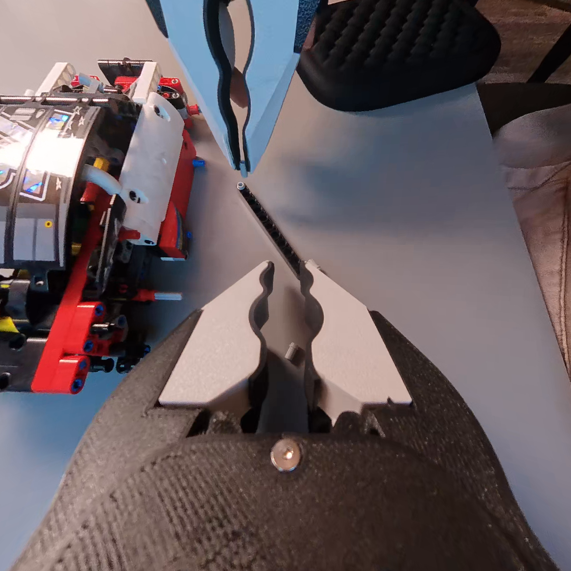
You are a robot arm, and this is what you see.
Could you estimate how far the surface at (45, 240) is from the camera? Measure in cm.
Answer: 10.5 centimeters
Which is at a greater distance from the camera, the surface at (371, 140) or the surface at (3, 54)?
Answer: the surface at (3, 54)
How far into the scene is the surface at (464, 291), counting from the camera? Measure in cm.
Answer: 16.0 centimeters
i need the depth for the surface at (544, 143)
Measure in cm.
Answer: 20.7 centimeters
